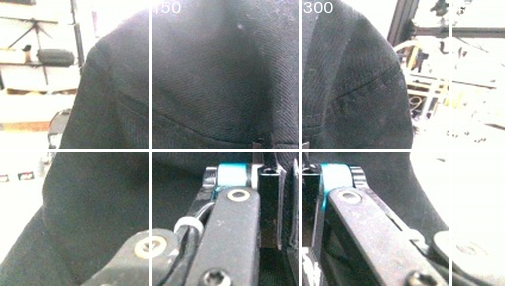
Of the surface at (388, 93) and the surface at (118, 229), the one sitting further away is the surface at (388, 93).
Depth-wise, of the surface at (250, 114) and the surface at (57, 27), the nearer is the surface at (250, 114).
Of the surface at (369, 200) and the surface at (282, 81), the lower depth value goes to the surface at (369, 200).
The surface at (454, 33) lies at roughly forty-three inches from the camera.
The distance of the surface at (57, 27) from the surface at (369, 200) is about one hundred twenty-nine inches.
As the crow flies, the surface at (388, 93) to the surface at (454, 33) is fifty-one inches.
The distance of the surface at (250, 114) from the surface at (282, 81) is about one inch.
